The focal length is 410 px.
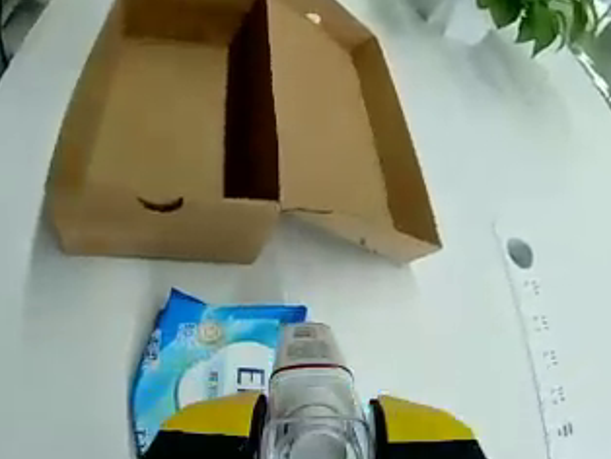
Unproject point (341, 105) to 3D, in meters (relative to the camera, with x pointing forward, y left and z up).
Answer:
(0.401, -0.036, 0.124)

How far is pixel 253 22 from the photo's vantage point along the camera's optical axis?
0.40m

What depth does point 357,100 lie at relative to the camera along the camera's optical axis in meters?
0.44

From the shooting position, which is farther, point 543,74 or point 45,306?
point 543,74

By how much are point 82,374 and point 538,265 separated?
18.80 inches

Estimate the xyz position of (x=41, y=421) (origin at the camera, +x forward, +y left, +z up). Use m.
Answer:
(0.222, 0.184, -0.137)

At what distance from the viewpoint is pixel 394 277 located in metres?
0.37

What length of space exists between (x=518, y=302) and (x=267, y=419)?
0.39m

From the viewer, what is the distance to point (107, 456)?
228 millimetres

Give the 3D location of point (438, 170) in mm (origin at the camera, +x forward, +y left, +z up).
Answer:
(460, -155, 68)

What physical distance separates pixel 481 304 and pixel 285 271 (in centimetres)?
20.2

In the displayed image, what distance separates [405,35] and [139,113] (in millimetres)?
450

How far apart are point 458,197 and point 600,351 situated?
277 mm

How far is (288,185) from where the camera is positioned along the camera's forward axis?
274 mm

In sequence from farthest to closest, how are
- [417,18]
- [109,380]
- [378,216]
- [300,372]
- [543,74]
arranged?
[543,74], [417,18], [378,216], [109,380], [300,372]

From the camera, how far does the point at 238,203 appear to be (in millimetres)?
248

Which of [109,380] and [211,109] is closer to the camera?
[109,380]

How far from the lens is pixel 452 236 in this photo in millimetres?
416

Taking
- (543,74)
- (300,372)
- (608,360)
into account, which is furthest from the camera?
(543,74)

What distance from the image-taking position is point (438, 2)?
61.3cm

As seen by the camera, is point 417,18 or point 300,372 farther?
point 417,18

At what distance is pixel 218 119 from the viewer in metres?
0.39

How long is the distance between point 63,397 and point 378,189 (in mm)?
326
